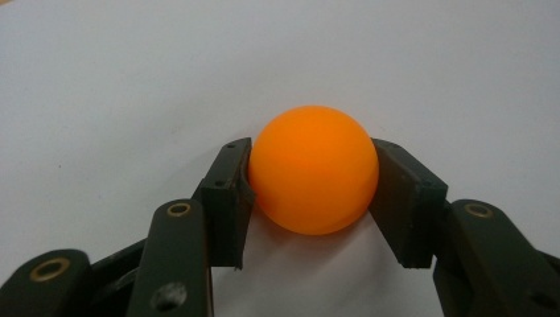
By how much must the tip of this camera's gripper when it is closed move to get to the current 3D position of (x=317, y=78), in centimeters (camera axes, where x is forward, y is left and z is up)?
(2.4, -0.8, 4.0)

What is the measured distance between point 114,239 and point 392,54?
146 mm

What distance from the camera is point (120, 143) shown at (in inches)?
4.78

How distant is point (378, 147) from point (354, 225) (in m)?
0.030

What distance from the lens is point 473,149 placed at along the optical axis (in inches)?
4.63

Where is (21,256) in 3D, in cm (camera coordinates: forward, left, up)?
(10.2, 9.2, -3.5)

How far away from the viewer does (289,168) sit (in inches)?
3.18

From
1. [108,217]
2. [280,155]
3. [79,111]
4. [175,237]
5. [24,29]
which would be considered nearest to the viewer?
[175,237]

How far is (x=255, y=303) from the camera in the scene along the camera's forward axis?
0.093 m

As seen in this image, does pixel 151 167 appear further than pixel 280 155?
Yes

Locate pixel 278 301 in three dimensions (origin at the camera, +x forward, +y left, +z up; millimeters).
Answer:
(94, 1, -47)

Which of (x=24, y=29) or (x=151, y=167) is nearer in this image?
(x=151, y=167)

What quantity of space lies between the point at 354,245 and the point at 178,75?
10.9 cm

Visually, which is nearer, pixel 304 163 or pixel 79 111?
pixel 304 163

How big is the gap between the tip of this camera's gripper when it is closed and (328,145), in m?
0.031

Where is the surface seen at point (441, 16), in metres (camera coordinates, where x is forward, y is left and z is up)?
(0.153, -0.087, 0.077)

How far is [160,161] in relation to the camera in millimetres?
117

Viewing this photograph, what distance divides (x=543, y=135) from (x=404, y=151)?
79 millimetres

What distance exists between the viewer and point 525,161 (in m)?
0.115

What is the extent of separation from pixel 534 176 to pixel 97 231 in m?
0.169

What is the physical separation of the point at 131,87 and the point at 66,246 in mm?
73

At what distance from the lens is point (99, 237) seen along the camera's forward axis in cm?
10.4

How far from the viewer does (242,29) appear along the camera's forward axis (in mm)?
150

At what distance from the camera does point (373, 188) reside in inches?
3.40

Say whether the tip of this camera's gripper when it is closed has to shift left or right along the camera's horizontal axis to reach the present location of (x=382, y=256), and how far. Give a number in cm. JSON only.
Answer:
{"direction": "right", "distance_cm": 2.6}

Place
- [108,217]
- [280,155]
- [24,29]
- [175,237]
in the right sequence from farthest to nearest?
[24,29] > [108,217] > [280,155] > [175,237]

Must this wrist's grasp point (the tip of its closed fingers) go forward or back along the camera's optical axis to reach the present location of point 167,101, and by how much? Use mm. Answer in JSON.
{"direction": "forward", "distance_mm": 19}
